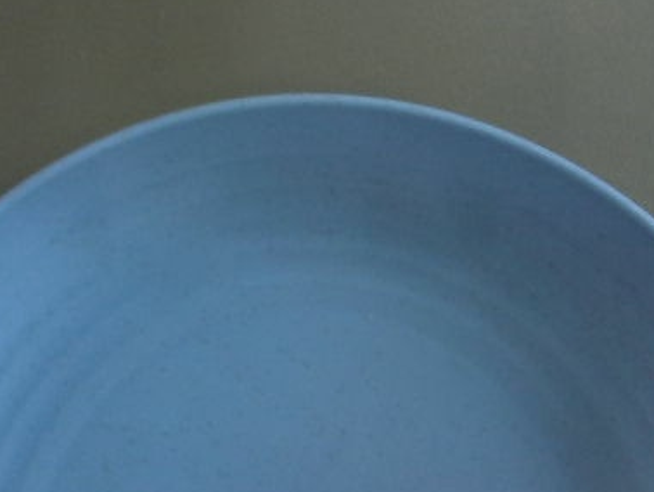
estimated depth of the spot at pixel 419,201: 7.6 inches
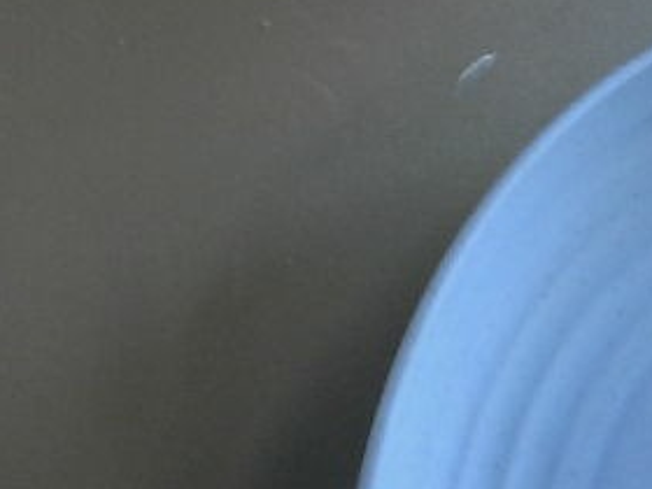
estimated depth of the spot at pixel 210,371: 7.2 inches
